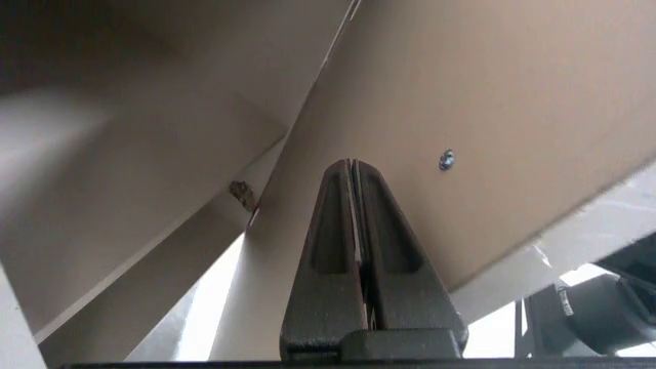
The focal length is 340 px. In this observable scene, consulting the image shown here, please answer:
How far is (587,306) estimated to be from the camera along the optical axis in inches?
14.91

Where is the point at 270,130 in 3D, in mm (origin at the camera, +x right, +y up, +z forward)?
(-86, 86, 496)

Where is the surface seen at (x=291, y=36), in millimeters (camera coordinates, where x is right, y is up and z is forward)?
(-48, 201, 438)

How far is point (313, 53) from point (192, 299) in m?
0.546

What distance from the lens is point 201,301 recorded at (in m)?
0.703

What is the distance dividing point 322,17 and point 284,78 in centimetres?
10.0

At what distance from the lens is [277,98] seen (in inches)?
19.59

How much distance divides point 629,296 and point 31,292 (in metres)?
0.555

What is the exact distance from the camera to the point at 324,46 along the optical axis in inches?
17.07

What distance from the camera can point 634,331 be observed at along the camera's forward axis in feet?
1.160

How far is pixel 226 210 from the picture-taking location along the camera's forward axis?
2.125 feet

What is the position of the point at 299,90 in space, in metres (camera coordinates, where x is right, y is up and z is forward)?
(-0.040, 0.141, 0.481)

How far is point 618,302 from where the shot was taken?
36.1 centimetres

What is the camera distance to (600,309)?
370 mm

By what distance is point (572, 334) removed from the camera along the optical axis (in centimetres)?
38.2

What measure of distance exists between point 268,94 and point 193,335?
20.13 inches
